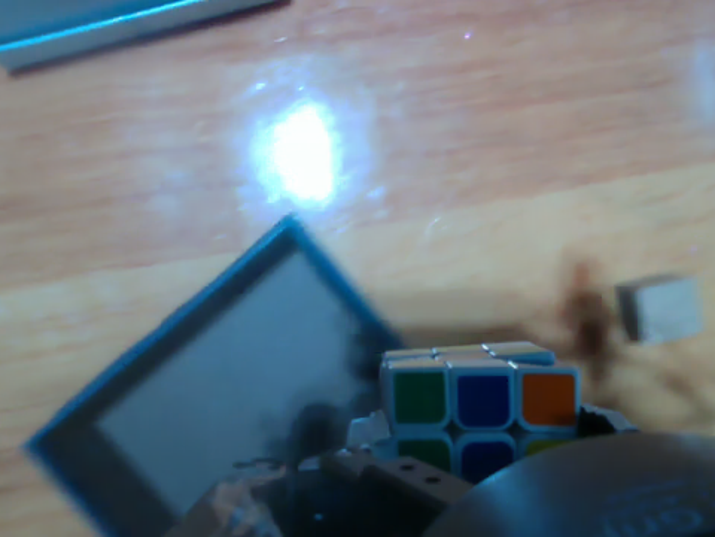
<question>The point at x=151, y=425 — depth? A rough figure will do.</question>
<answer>0.36 m</answer>
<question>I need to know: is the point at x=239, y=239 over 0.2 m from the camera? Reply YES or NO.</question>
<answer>YES</answer>
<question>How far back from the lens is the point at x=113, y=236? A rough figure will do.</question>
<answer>0.36 m</answer>
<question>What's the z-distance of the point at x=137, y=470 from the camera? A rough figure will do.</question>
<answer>0.36 m</answer>
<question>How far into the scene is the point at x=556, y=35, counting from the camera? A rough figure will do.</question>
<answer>0.37 m</answer>
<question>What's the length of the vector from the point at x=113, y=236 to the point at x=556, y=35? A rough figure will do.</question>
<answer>0.26 m</answer>
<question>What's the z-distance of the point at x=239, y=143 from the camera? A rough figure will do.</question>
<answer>0.36 m</answer>
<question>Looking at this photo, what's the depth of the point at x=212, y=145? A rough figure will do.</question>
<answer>0.36 m</answer>
